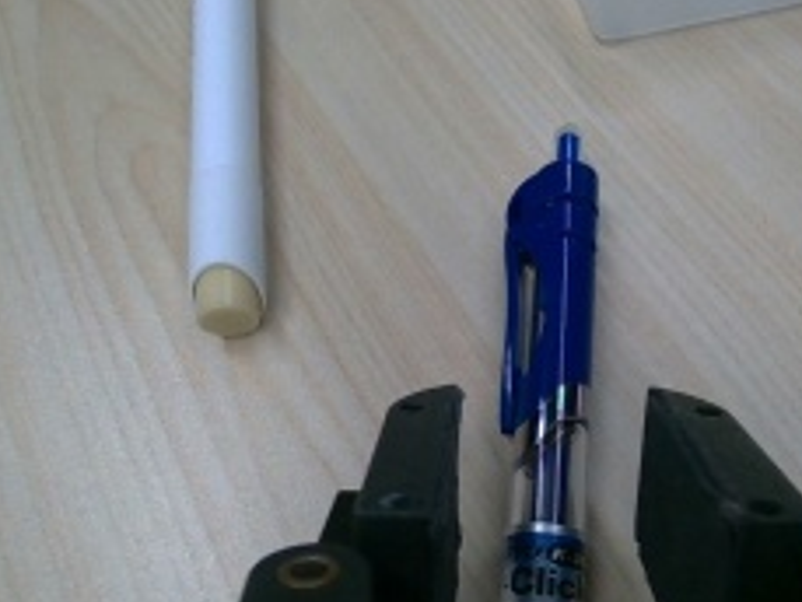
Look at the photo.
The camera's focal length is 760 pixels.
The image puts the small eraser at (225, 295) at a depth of 12.7 centimetres.
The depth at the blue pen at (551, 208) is 13.2 centimetres.
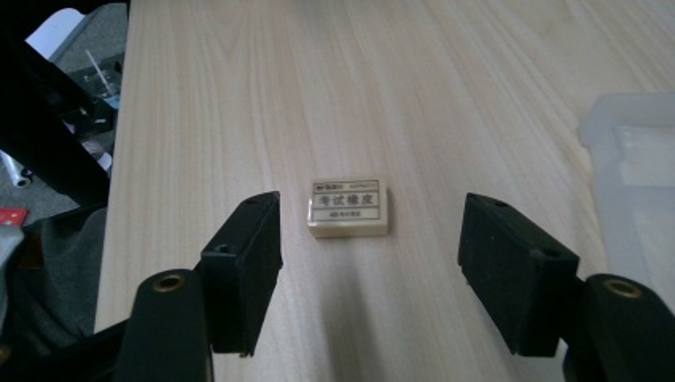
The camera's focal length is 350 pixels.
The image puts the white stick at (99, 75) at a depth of 106.7 centimetres.
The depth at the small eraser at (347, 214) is 13.9 centimetres.
